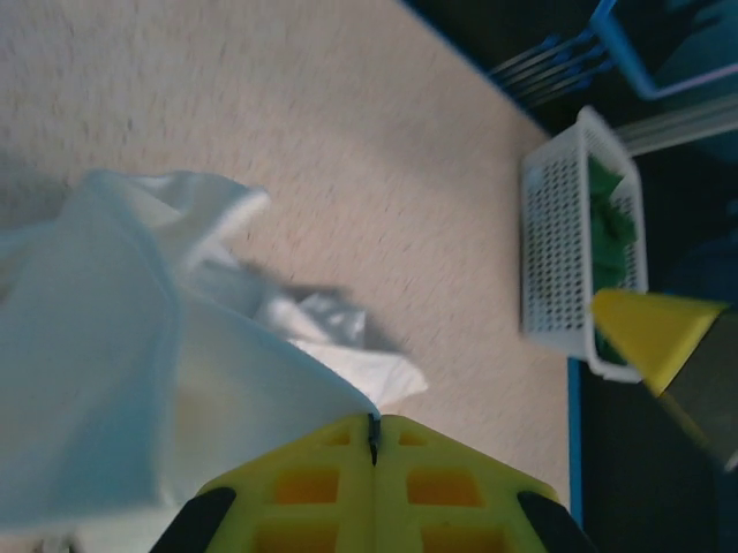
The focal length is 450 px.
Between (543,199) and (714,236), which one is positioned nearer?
(543,199)

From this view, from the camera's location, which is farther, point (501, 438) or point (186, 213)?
point (501, 438)

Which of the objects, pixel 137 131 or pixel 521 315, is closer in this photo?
pixel 137 131

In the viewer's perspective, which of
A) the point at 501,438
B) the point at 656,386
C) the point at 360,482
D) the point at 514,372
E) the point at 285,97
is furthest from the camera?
the point at 514,372

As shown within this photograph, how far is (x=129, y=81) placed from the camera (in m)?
0.29

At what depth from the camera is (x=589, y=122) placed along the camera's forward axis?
59.9cm

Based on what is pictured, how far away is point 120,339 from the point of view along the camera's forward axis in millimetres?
201

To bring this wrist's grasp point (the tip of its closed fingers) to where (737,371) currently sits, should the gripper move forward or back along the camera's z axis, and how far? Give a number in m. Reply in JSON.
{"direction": "forward", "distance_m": 0.066}

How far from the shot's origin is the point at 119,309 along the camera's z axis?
0.674 feet

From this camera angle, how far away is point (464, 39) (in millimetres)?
589

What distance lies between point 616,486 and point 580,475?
0.05m

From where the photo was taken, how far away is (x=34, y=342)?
0.666ft

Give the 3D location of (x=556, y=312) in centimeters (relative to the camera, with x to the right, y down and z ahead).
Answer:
(23.6, 4.6, 56.2)

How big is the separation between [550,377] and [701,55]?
478 mm

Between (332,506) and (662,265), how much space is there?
31.30 inches

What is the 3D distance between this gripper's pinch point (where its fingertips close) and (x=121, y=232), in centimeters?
18.3

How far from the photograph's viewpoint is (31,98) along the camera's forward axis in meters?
0.26

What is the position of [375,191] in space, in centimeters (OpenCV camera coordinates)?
(0.6, -8.3, 44.5)

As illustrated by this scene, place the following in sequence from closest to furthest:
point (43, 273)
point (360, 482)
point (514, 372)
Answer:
point (360, 482)
point (43, 273)
point (514, 372)

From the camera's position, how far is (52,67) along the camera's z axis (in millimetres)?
263

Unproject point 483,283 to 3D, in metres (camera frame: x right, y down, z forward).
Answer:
(0.145, 0.010, 0.566)

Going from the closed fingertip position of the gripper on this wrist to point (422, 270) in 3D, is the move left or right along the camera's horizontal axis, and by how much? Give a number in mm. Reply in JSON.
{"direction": "right", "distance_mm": 57}

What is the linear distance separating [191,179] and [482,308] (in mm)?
386

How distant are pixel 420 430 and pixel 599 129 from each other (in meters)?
0.67

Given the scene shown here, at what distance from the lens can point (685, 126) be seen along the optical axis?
69.4 centimetres

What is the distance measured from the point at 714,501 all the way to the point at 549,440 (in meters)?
0.22

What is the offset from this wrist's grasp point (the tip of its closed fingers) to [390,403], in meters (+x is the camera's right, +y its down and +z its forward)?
(0.019, 0.088, 0.335)
